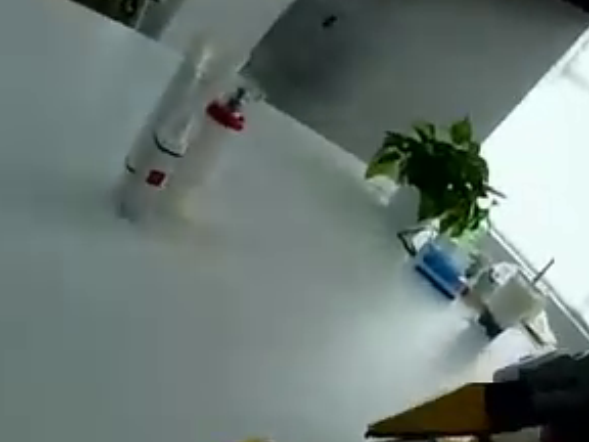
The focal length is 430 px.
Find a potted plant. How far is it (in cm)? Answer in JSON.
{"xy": [444, 168], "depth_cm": 119.9}
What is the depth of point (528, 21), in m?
2.54
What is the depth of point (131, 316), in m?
0.30
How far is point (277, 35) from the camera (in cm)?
354.3
